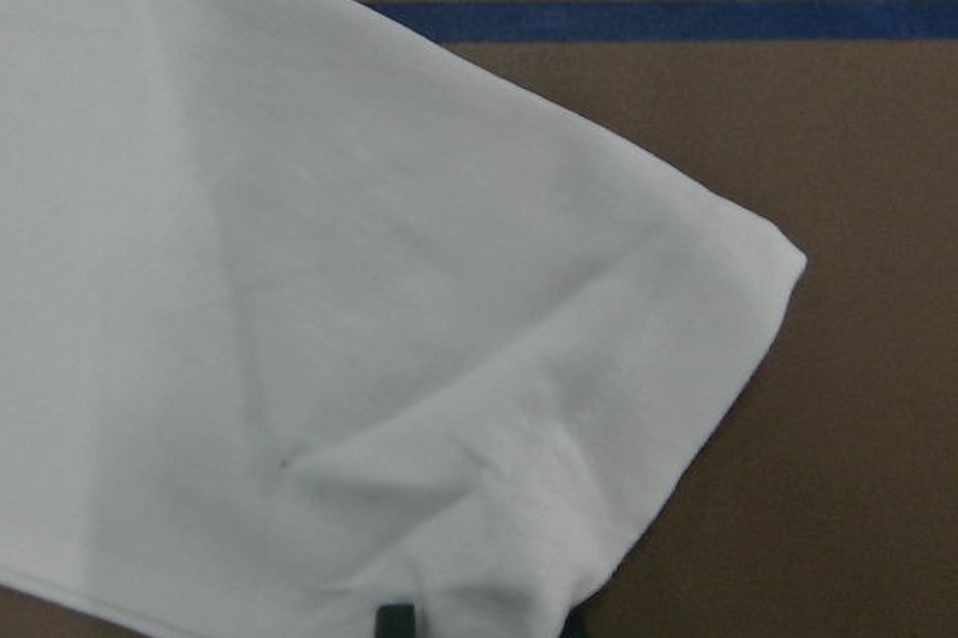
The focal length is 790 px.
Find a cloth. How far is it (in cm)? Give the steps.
Location: (275, 325)
Edges: (64, 603), (354, 4)
Apparent span = √((354 − 64)² + (603 − 4)²) = 666 px
Actual span ≈ 13.9 cm
Depth = focal length × actual span / apparent span = 790 × 13.9 / 666 = 16.5 cm
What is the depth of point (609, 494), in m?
0.16
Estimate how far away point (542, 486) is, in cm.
15.3
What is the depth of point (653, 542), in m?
0.15
